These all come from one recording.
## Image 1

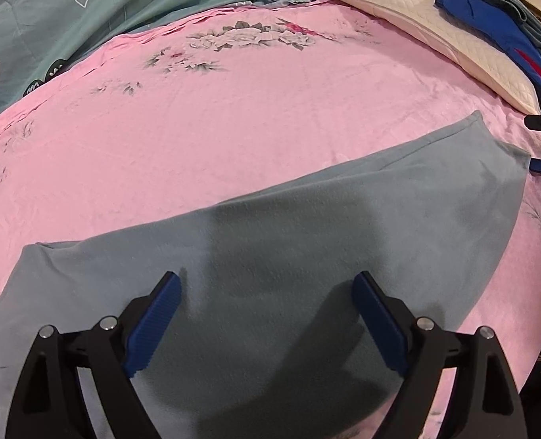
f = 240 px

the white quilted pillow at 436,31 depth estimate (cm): 32
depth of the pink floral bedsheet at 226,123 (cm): 21
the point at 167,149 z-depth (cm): 19
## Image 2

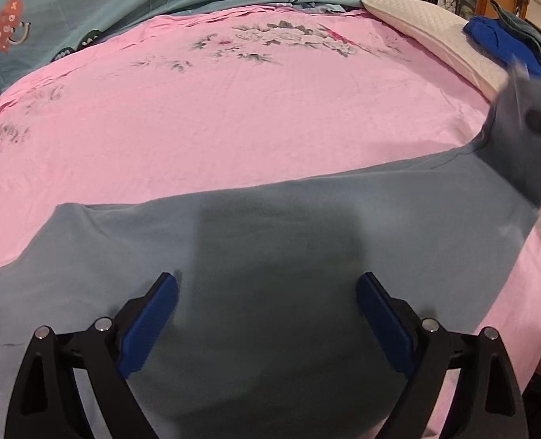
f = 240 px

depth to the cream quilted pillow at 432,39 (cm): 38
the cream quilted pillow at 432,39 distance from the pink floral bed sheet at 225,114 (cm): 60
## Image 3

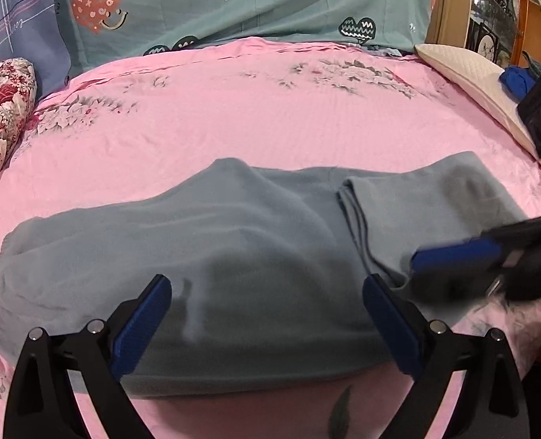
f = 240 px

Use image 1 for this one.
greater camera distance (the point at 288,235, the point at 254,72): point at 254,72
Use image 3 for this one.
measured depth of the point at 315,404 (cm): 10
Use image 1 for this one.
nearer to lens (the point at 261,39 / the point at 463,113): point at 463,113
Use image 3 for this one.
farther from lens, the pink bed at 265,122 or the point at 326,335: pink bed at 265,122
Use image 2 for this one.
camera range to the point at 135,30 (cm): 32
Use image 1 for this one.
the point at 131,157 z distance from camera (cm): 19
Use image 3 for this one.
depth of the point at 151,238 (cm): 17
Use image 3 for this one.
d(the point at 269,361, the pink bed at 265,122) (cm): 26
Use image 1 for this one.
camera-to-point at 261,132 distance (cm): 20
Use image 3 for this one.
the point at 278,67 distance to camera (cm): 42
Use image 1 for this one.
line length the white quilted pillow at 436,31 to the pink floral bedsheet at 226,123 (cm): 53
